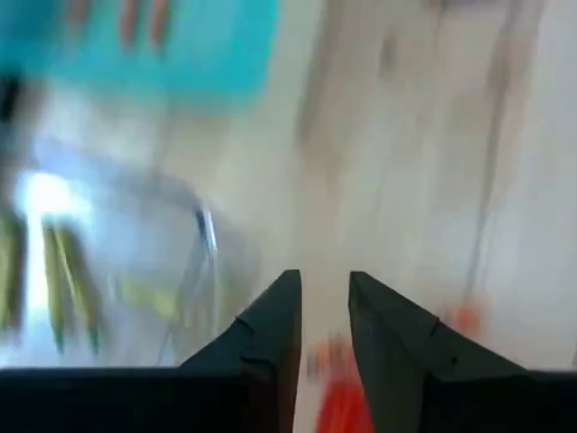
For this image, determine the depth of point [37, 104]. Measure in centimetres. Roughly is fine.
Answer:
Its depth is about 31 centimetres.
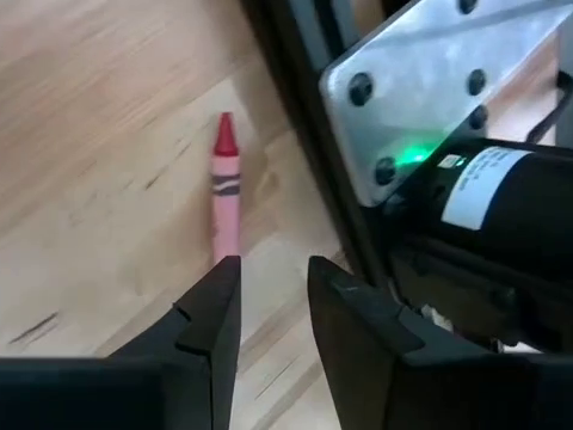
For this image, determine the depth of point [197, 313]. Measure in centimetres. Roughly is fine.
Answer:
Its depth is about 7 centimetres.
